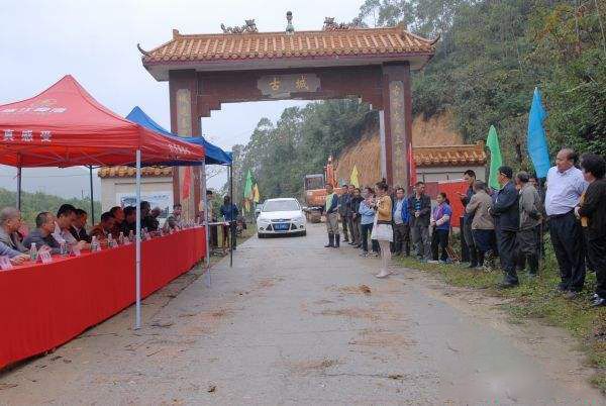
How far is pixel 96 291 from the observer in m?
6.89

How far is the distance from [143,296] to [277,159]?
61690 millimetres

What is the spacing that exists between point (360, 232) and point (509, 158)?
9085 mm

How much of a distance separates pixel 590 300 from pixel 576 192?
132 centimetres

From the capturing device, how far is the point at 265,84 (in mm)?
15477

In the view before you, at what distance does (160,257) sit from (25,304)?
461 centimetres

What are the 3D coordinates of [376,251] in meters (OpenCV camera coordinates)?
(1.82, 1.22, 14.66)

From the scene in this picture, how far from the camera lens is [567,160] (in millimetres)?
7250

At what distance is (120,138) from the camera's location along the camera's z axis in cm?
676

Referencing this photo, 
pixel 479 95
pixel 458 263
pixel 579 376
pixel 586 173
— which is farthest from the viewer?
pixel 479 95

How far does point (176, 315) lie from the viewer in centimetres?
760

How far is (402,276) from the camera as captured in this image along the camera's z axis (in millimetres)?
10648

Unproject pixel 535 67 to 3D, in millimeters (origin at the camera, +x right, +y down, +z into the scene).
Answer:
(10223, -5965, 25891)

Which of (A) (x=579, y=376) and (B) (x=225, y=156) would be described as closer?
(A) (x=579, y=376)

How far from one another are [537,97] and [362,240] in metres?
7.43

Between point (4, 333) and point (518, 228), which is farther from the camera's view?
point (518, 228)

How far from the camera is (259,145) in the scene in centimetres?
7575

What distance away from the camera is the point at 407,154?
1556 centimetres

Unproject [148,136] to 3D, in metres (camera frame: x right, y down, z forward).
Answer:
(-1.88, -0.81, 7.18)

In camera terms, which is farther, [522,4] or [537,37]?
[522,4]

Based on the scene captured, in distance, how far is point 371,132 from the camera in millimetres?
43625

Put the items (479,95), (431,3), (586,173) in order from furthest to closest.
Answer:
1. (431,3)
2. (479,95)
3. (586,173)

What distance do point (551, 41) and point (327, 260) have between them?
8.60 metres
